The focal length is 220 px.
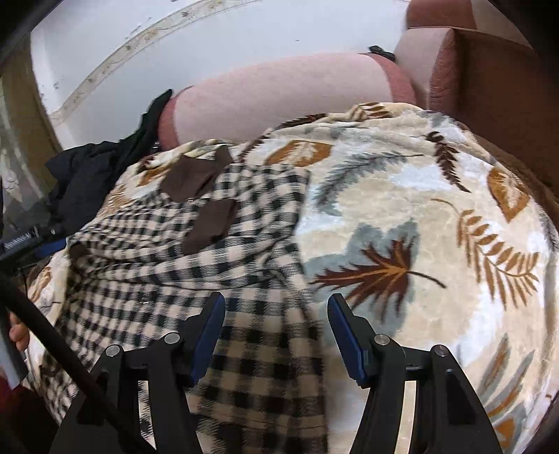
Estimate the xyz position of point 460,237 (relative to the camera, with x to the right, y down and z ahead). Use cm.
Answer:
(20.1, -0.3, 17.1)

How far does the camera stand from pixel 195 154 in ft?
1.71

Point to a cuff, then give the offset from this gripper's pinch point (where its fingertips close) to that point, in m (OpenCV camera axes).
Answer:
(213,224), offset (-0.081, -0.057, 0.138)

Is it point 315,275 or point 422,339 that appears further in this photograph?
point 315,275

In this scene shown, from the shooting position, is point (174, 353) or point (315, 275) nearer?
point (174, 353)

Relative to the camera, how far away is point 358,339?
0.07 m

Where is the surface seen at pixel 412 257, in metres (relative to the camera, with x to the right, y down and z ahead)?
(0.135, 0.017, 0.183)

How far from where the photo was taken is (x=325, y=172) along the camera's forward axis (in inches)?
12.71

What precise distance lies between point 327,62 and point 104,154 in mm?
712

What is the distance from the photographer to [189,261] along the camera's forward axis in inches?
8.09

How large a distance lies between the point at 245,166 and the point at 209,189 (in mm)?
71

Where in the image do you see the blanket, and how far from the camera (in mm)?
(437, 227), 190 mm

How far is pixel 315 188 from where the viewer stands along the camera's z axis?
0.982ft

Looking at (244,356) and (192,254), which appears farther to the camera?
(192,254)

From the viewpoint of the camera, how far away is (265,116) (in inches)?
19.88

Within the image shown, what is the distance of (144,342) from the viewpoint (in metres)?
0.17

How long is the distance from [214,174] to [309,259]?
0.23m

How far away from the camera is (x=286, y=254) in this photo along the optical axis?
20.3cm

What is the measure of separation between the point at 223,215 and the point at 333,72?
0.50m

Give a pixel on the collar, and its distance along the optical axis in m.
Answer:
[196, 175], 0.393 m
